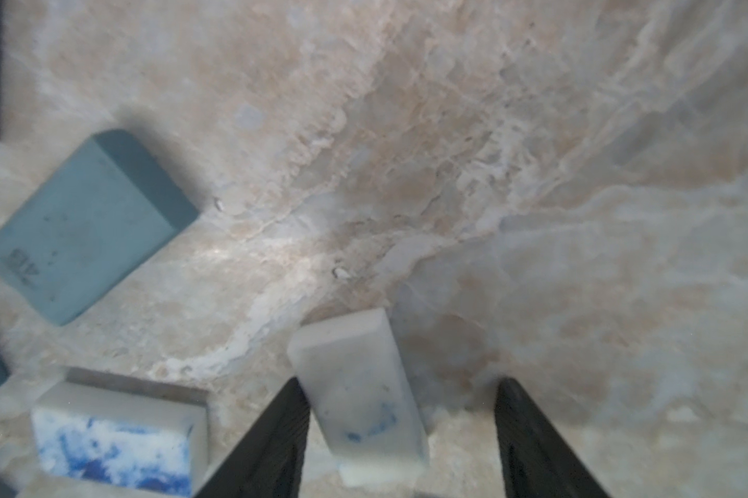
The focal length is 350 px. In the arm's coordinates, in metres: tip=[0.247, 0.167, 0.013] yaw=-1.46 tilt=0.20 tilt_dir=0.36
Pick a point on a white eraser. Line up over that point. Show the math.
White eraser: pixel (359, 400)
Going straight down, the gripper lands at: (407, 398)
Error right in the image ≈ -0.011 m
Error up in the image ≈ 0.006 m
Image right, in the arm's axes = (cos(yaw), sin(yaw)) = (cos(-1.46), sin(-1.46)) = (0.111, -0.994)
Image up, in the arm's axes = (-sin(yaw), cos(yaw)) = (0.994, 0.111)
Move = error right × image right + error up × image up = -0.011 × (0.111, -0.994) + 0.006 × (0.994, 0.111) = (0.005, 0.012) m
New position = tip + move = (0.247, 0.167) + (0.005, 0.012) = (0.252, 0.179) m
Distance to move = √(0.005² + 0.012²) = 0.013 m
Already lined up (within 0.02 m)? 0.013 < 0.02, so yes
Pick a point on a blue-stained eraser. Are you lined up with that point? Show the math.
Blue-stained eraser: pixel (113, 449)
Going straight down, the gripper lands at: (407, 398)
Error right in the image ≈ -0.080 m
Error up in the image ≈ -0.015 m
Image right, in the arm's axes = (cos(yaw), sin(yaw)) = (cos(-1.46), sin(-1.46)) = (0.111, -0.994)
Image up, in the arm's axes = (-sin(yaw), cos(yaw)) = (0.994, 0.111)
Move = error right × image right + error up × image up = -0.080 × (0.111, -0.994) + (-0.015) × (0.994, 0.111) = (-0.024, 0.078) m
New position = tip + move = (0.247, 0.167) + (-0.024, 0.078) = (0.223, 0.245) m
Distance to move = √((-0.024)² + 0.078²) = 0.082 m
Lined up (within 0.02 m)? 0.082 ≥ 0.02, so no
